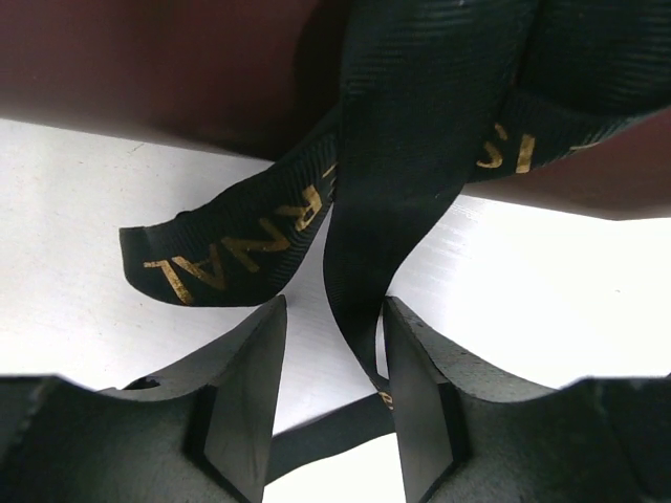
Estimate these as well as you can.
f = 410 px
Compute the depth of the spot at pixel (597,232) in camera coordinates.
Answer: 0.129 m.
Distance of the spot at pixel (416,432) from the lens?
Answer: 0.088 m.
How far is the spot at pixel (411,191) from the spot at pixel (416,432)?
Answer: 0.051 m.
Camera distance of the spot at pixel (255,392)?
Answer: 0.098 m.
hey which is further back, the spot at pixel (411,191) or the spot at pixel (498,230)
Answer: The spot at pixel (498,230).
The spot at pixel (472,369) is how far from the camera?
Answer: 0.081 m.
